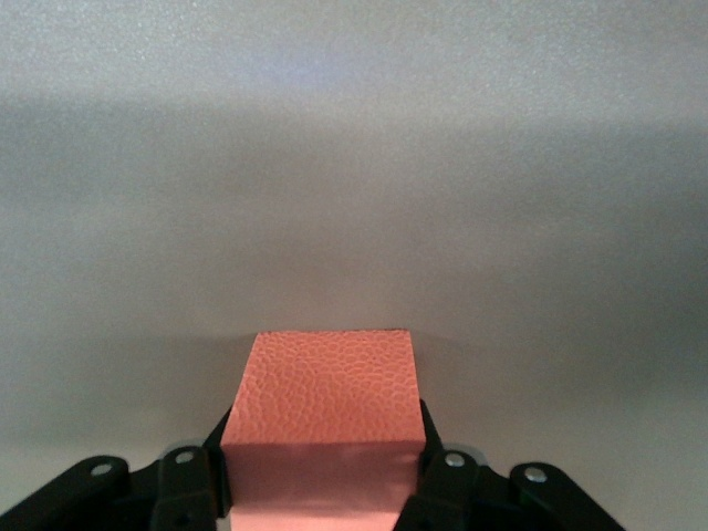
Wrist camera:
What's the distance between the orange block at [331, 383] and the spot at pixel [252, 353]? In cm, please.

3.4 centimetres

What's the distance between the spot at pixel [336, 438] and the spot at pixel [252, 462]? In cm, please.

2.5 centimetres

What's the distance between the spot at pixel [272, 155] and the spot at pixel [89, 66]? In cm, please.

6.1 centimetres

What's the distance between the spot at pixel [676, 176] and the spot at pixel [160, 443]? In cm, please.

22.7 centimetres

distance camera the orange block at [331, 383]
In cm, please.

13.6 centimetres

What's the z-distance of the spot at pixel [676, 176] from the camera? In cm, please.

14.3 centimetres

